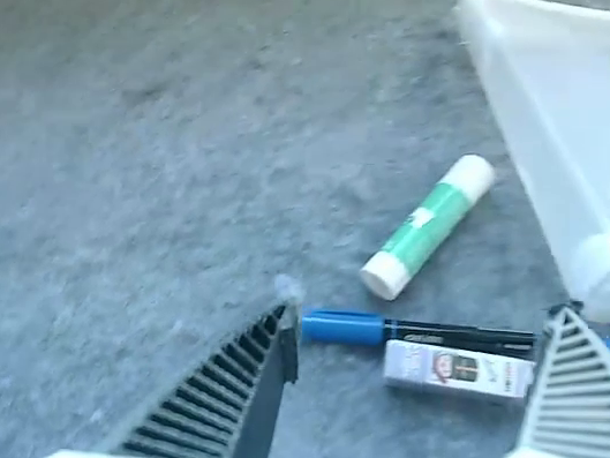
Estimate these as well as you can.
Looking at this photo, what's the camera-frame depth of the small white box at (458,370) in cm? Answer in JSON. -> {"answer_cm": 20.7}
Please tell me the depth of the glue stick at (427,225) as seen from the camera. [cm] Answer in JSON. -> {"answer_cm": 23.7}
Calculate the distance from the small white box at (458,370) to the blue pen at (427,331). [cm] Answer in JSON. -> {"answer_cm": 2.2}
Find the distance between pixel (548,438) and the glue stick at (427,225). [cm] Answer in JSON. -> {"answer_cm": 16.2}
